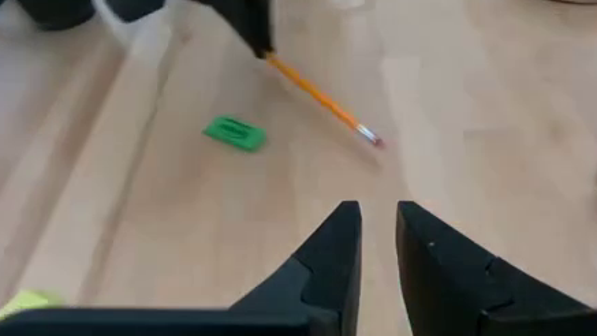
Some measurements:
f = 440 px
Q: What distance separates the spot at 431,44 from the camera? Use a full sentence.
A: The spot at 431,44 is at a depth of 0.390 m.
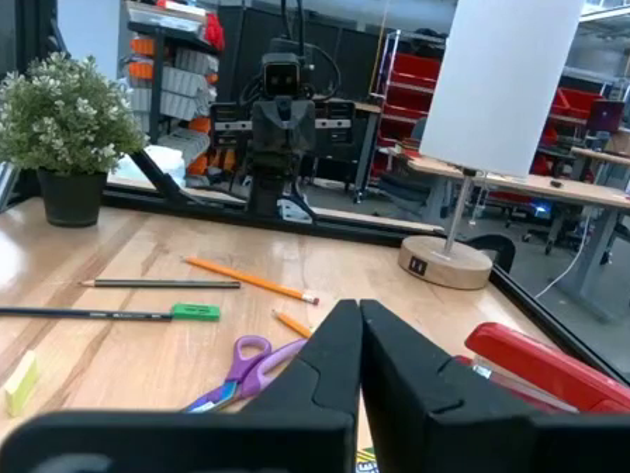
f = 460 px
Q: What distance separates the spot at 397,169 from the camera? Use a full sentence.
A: The spot at 397,169 is at a depth of 3.883 m.
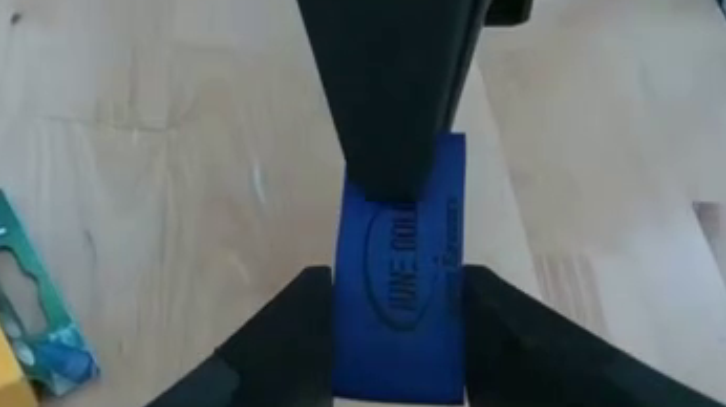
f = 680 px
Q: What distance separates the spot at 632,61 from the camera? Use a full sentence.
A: The spot at 632,61 is at a depth of 0.362 m.
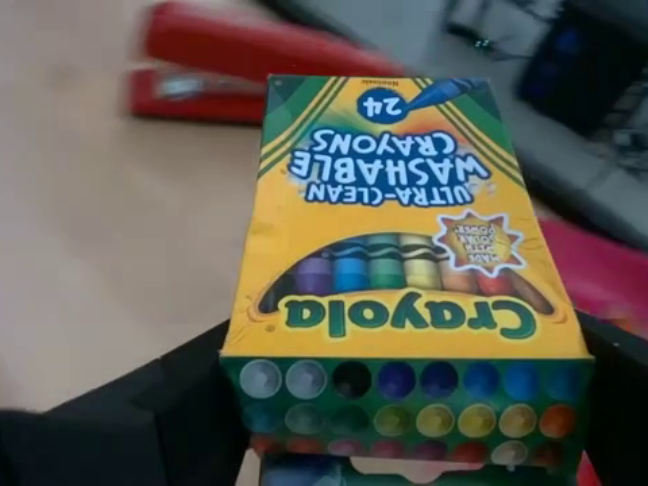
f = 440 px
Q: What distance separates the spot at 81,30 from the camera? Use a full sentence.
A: The spot at 81,30 is at a depth of 0.322 m.
